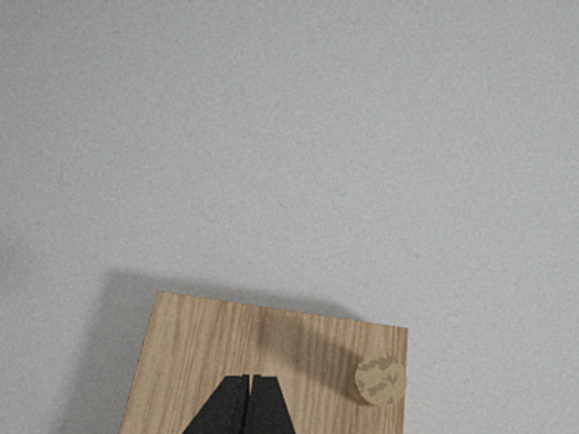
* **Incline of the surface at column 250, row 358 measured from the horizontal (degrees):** 0°
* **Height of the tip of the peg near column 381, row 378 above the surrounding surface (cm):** 3.0 cm
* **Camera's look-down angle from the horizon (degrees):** 65°
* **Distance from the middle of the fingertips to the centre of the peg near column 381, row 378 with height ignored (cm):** 4.3 cm
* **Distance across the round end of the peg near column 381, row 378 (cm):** 1.8 cm
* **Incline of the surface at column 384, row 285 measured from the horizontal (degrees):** 0°
